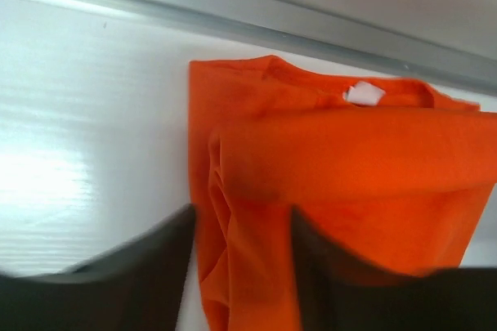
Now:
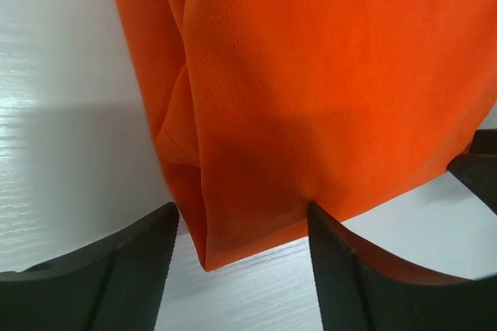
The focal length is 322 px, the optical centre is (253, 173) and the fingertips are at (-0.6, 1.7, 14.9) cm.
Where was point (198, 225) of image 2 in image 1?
out of view
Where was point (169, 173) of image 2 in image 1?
[207, 306]
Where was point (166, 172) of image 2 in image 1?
[205, 305]
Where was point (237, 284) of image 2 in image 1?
out of view
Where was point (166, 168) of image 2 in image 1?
[205, 302]
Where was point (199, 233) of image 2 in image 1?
out of view
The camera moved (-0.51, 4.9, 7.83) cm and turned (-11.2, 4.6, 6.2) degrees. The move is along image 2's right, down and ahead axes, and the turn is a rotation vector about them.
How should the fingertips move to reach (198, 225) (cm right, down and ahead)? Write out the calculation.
In image 1: out of view, so can't triangulate
Estimated depth ≈ 14.6 cm
Right of the camera = (x − centre x) × depth ÷ focal length = (198 − 253) × 14.6 ÷ 322 = -2.5 cm
Down from the camera = (y − centre y) × depth ÷ focal length = (225 − 173) × 14.6 ÷ 322 = 2.4 cm
From the fingertips = (right, down, depth) − fingertips = (-2.5, 2.4, 14.6) − (-0.6, 1.7, 14.9) = (-1.9, 0.7, -0.3) cm
Between the fingers? yes
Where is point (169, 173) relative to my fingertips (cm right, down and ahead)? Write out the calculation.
In image 1: (207, 306)
Lens distortion: small
Without the rotation = (207, 306) rotated by (11.2, -4.6, -6.2) degrees = (195, 244)
Shift in y = 244 − 173 = 71 px
Pixels from centre = 244 − 173 = 71 px
Depth = (focal length × move down − pixels from centre × move ahead) ÷ shift = (322 × 4.9 − 71 × 7.83) ÷ 71 = (1577.8 − 555.93) ÷ 71 = 1021.87 ÷ 71 = 14.4 cm
Right of the camera = (x − centre x) × depth ÷ focal length = (169 − 253) × 14.4 ÷ 322 = -3.8 cm
Down from the camera = (y − centre y) × depth ÷ focal length = (173 − 173) × 14.4 ÷ 322 = 0.0 cm
From the fingertips = (right, down, depth) − fingertips = (-3.8, 0.0, 14.4) − (-0.6, 1.7, 14.9) = (-3.2, -1.7, -0.5) cm
Between the fingers? maybe
